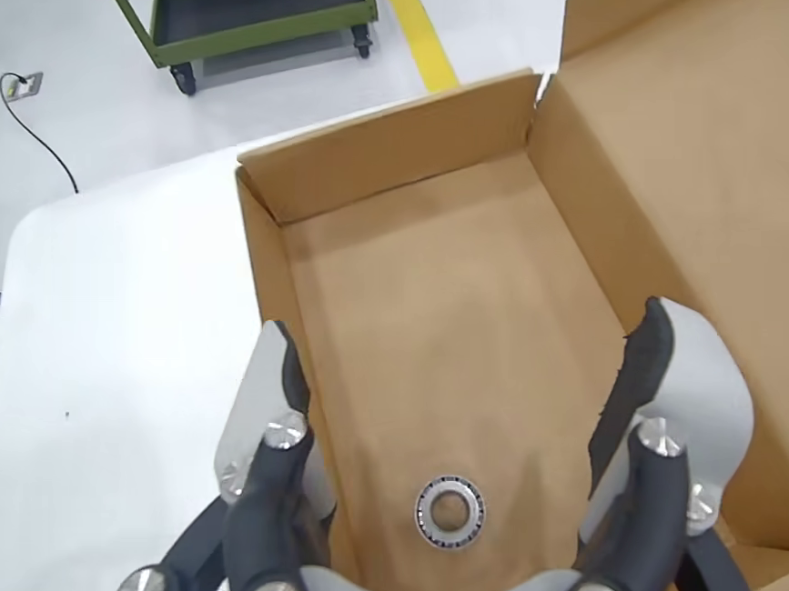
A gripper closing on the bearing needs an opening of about 0.037 metres.
